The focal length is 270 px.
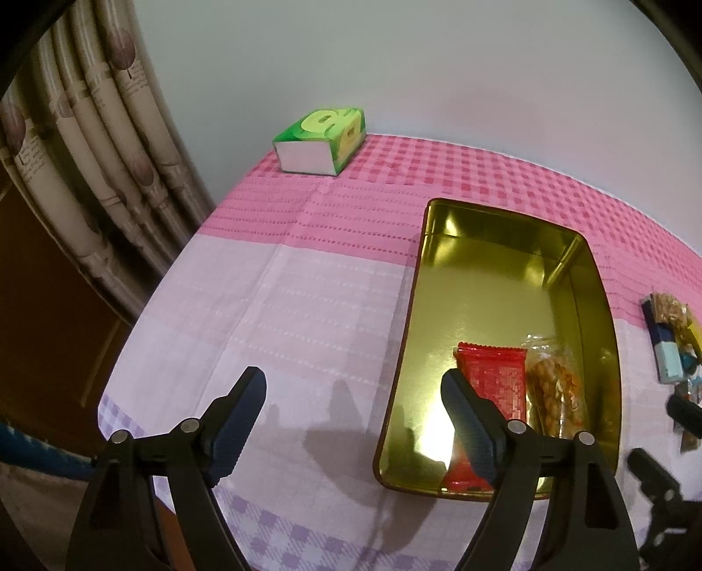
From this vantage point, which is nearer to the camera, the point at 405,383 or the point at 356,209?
the point at 405,383

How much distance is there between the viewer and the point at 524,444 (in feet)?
0.196

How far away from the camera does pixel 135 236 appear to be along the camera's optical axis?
0.507 metres

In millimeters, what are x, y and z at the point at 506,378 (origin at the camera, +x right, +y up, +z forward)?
(112, -59, 167)

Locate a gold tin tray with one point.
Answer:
[588,281]

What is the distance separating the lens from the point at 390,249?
26.0cm

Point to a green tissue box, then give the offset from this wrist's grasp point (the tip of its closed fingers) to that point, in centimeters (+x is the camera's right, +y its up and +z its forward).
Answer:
(323, 141), offset (-3.7, 23.5, 17.3)

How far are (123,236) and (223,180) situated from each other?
310 millimetres

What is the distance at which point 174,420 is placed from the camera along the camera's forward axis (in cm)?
18.2

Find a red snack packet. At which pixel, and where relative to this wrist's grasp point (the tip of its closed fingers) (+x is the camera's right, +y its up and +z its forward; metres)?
(494,382), offset (0.101, -0.025, 0.036)

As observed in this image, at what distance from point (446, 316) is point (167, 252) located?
2.434 feet

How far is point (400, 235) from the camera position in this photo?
26.9 centimetres

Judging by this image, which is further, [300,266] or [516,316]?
[300,266]

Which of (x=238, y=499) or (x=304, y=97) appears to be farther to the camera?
(x=304, y=97)

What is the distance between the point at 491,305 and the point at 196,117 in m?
0.710

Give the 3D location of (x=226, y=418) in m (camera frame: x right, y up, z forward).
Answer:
(-0.040, -0.038, 0.073)

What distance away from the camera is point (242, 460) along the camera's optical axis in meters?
0.164

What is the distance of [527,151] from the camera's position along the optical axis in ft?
1.107

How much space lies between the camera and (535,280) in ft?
0.727

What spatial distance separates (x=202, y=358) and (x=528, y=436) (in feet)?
0.797
